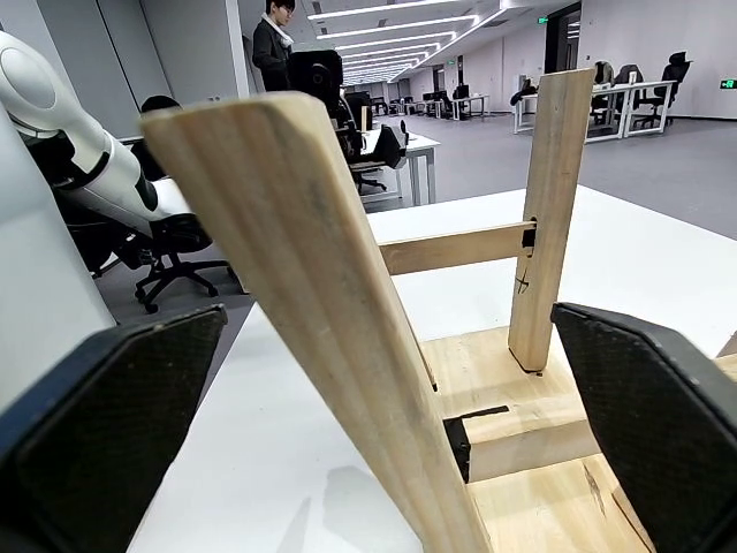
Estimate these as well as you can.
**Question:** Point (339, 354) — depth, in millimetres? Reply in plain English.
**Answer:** Measured from the camera, point (339, 354) is 92 mm away.

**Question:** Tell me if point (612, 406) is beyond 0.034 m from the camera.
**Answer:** Yes.

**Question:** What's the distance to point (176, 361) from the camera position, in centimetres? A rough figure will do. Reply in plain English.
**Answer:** Seen from the camera, point (176, 361) lies at a depth of 8 cm.

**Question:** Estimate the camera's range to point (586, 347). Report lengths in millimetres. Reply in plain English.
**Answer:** Seen from the camera, point (586, 347) lies at a depth of 84 mm.

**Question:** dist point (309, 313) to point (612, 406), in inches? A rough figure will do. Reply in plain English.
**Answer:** The direct distance between point (309, 313) and point (612, 406) works out to 3 in.

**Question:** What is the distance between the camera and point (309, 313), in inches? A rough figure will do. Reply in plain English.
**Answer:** The depth of point (309, 313) is 3 in.

